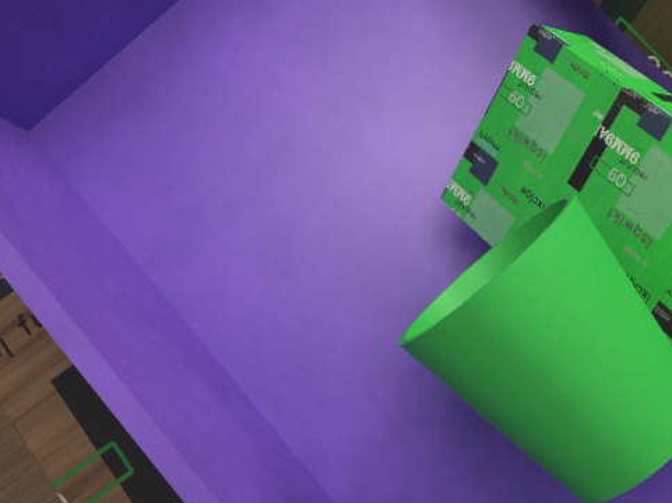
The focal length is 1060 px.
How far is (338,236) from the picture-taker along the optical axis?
525mm

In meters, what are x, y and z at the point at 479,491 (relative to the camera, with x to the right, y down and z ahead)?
(0.069, 0.114, 0.509)

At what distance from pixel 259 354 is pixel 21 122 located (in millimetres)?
167

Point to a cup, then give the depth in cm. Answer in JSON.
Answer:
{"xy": [562, 355], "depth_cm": 33.0}

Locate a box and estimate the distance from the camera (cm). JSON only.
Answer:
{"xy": [650, 213], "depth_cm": 38.9}

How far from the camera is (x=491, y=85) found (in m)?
0.523

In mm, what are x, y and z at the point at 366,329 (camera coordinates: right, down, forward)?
(15, 38, 520)

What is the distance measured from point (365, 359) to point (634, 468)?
0.651ft

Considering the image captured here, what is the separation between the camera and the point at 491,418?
0.355 m

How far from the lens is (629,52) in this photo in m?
0.517

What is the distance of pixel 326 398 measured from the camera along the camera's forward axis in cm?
51.9

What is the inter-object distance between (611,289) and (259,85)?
25.2 centimetres

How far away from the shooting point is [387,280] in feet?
1.708

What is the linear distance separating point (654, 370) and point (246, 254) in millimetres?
242

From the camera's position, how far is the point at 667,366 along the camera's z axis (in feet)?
1.125

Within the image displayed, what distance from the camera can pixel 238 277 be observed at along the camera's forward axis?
0.528 m
